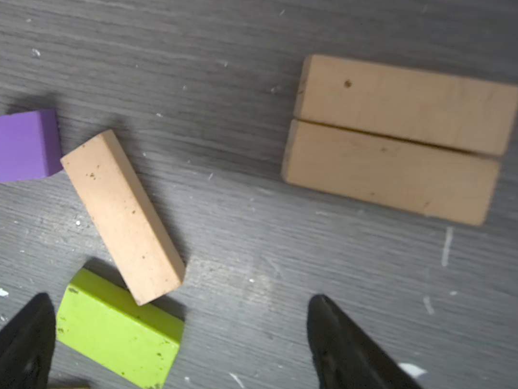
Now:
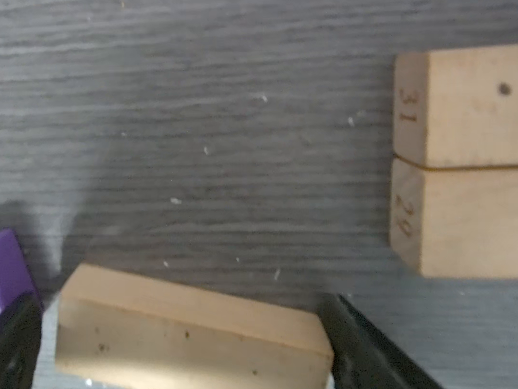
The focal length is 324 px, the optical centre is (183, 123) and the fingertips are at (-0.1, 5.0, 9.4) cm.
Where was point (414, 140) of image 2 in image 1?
[299, 104]
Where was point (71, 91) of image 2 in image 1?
[111, 32]
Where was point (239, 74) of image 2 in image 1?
[213, 46]
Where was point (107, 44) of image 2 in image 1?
[139, 9]
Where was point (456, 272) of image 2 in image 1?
[305, 183]
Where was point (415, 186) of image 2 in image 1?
[294, 130]
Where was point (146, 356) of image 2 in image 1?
[111, 188]
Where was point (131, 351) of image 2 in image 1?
[105, 183]
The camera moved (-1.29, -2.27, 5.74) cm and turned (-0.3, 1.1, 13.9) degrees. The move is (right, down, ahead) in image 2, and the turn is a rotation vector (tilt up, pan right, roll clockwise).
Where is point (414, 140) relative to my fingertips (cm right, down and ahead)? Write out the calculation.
In image 1: (299, 104)
Lens distortion: small
With the camera's turn undone = (299, 104) rotated by (0.3, -1.1, -13.9) degrees = (284, 76)
Shift in x = 284 − 414 = -130 px
Pixels from centre = 284 − 183 = 101 px
Depth = (focal length × move right − pixels from centre × move ahead) / shift = (324 × (-1.29) − 101 × 5.74) / (-130) = (-417.96 − 579.74) / (-130) = -997.7 / (-130) = 7.7 cm
Right of the camera = (x − centre x) × depth / focal length = (414 − 183) × 7.7 / 324 = 5.5 cm
Down from the camera = (y − centre y) × depth / focal length = (140 − 123) × 7.7 / 324 = 0.4 cm
Offset = (right, down, depth) − fingertips = (5.5, 0.4, 7.7) − (-0.1, 5.0, 9.4) = (5.6, -4.6, -1.7) cm
If I closed now, would that point be between the fingertips? no
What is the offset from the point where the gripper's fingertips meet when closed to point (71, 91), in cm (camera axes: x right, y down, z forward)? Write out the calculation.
In image 1: (111, 32)
Lens distortion: small, but non-square pixels can throw off triangulation
Estimated depth ≈ 9.5 cm
Right of the camera = (x − centre x) × depth / focal length = (71 − 183) × 9.5 / 324 = -3.3 cm
Down from the camera = (y − centre y) × depth / focal length = (91 − 123) × 9.5 / 324 = -0.9 cm
Offset = (right, down, depth) − fingertips = (-3.3, -0.9, 9.5) − (-0.1, 5.0, 9.4) = (-3.2, -5.9, 0.1) cm
If I closed now, would that point be between the fingertips? no
